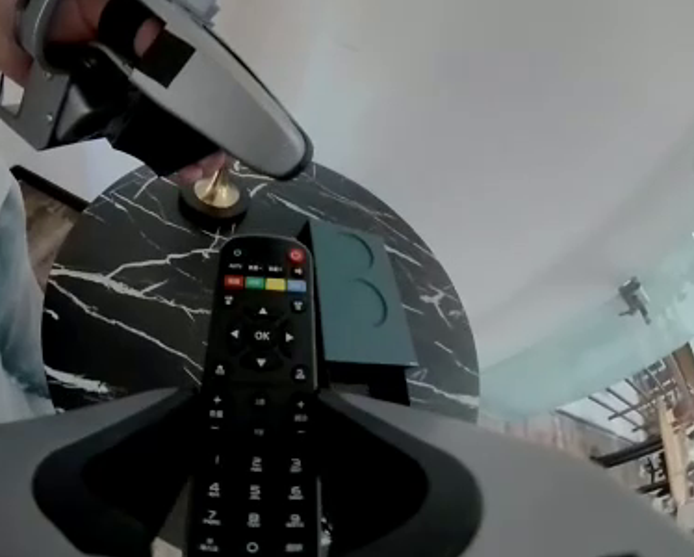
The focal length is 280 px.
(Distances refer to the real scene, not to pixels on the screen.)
**Question:** I want to know how far pixel column 325, row 164 is from pixel column 399, row 151.
**Answer:** 7.5 inches or so.

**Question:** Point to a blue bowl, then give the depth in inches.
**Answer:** No blue bowl in view, so I can't say.

**Question:** what depth is the remote at column 257, row 344 at
**Answer:** Around 4.0 inches.

